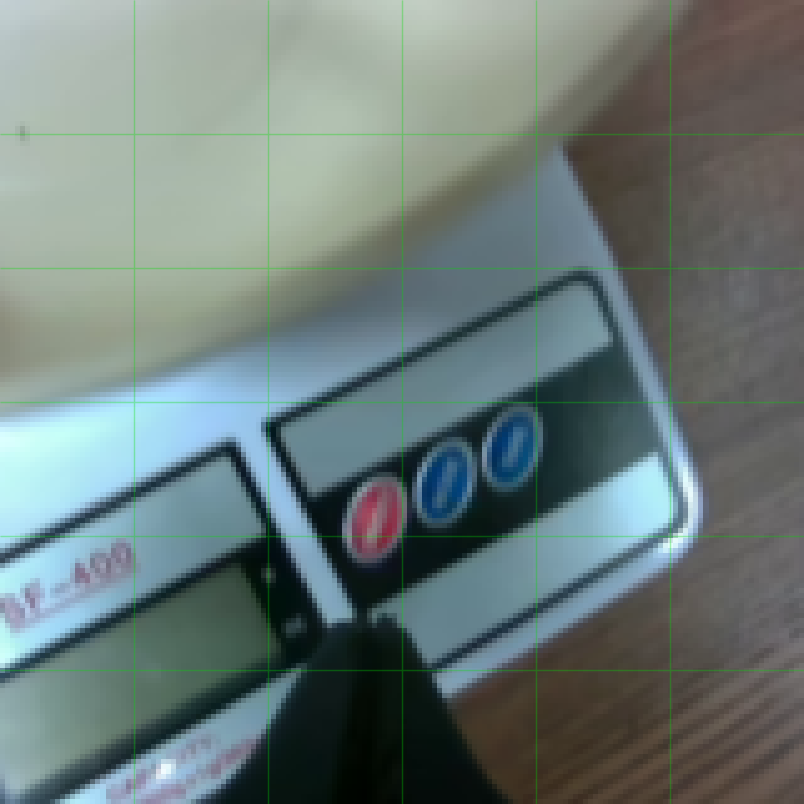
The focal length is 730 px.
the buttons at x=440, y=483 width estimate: 11 millimeters
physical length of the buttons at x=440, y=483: 16 millimeters
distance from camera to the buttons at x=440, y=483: 133 millimeters
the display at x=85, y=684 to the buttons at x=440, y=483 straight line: 69 millimeters
